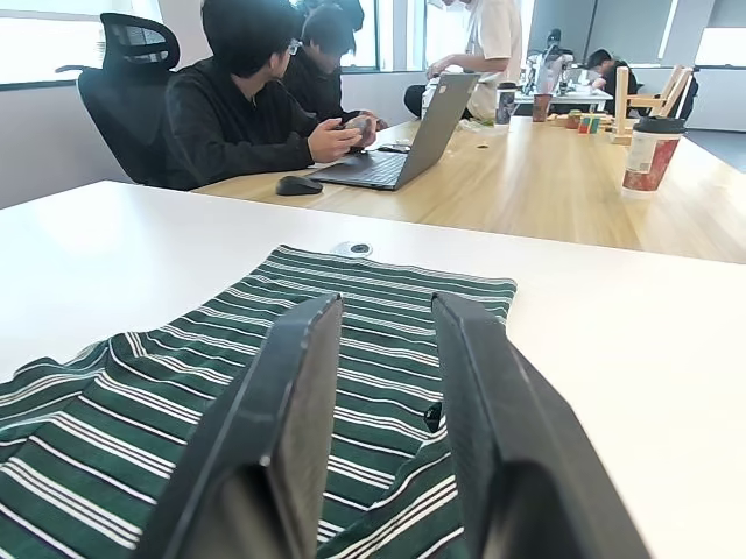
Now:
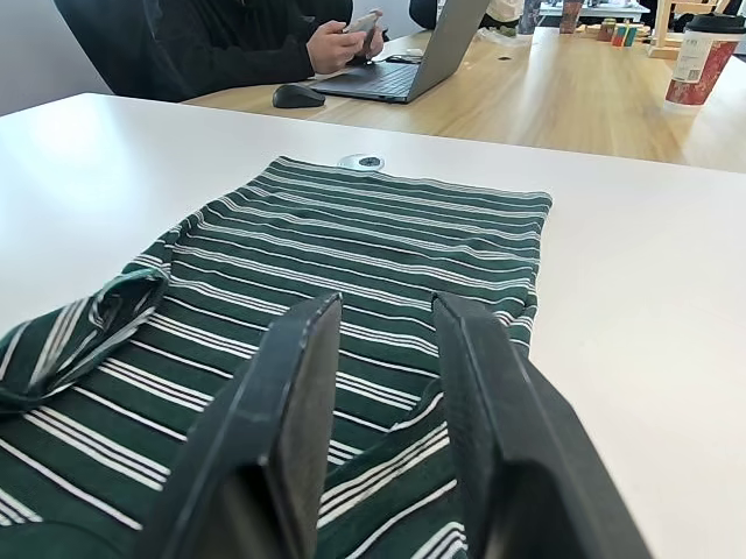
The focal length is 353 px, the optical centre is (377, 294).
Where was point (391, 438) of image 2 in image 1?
[369, 515]
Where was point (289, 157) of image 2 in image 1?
[289, 246]
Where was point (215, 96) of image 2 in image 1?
[223, 184]
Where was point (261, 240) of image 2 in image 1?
[262, 326]
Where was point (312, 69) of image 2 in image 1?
[312, 159]
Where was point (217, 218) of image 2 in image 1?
[222, 305]
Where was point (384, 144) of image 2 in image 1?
[372, 232]
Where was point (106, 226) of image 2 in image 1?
[123, 312]
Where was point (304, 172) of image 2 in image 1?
[302, 260]
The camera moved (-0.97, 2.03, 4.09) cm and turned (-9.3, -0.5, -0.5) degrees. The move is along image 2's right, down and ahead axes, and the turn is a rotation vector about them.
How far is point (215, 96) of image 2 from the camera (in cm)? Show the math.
Match in image 1: (223, 184)
Lens distortion: small
Corrected for the turn = (223, 184) rotated by (9.3, 0.5, 0.5) degrees = (218, 116)
Parallax in y = 116 − 96 = 20 px
Pixels from centre = 116 − 294 = -178 px
Depth = (focal length × move down − pixels from centre × move ahead) ÷ parallax = (353 × 2.03 − (-178) × 4.09) ÷ 20 = (716.59 − (-728.02)) ÷ 20 = 1444.61 ÷ 20 = 72.2 cm
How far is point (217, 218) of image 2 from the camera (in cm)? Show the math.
Match in image 1: (222, 305)
Lens distortion: small
Corrected for the turn = (222, 305) rotated by (9.3, 0.5, 0.5) degrees = (225, 246)
Parallax in y = 246 − 218 = 28 px
Pixels from centre = 246 − 294 = -48 px
Depth = (focal length × move down − pixels from centre × move ahead) ÷ parallax = (353 × 2.03 − (-48) × 4.09) ÷ 28 = (716.59 − (-196.32)) ÷ 28 = 912.91 ÷ 28 = 32.6 cm
